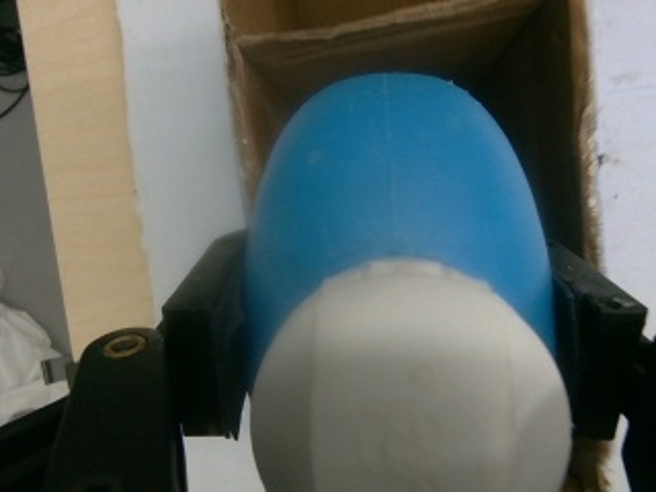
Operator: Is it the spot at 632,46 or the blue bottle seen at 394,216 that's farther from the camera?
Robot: The spot at 632,46
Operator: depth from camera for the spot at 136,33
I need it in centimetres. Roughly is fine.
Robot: Approximately 31 centimetres
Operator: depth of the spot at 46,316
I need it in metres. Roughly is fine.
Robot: Approximately 1.11 metres
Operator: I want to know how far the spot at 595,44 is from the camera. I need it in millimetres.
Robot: Approximately 265 millimetres
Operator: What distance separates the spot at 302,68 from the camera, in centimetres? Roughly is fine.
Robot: Approximately 15 centimetres
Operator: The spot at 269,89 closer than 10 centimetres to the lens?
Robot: No
